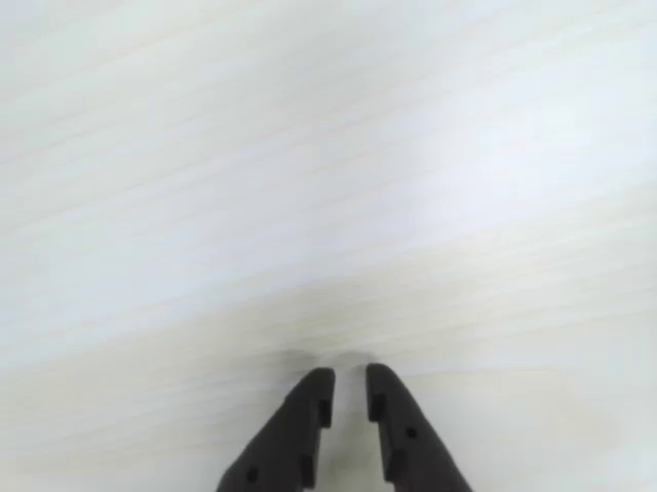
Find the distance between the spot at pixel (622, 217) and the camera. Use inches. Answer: Roughly 4.2 in
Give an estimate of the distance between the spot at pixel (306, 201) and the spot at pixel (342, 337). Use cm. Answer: Roughly 4.8 cm
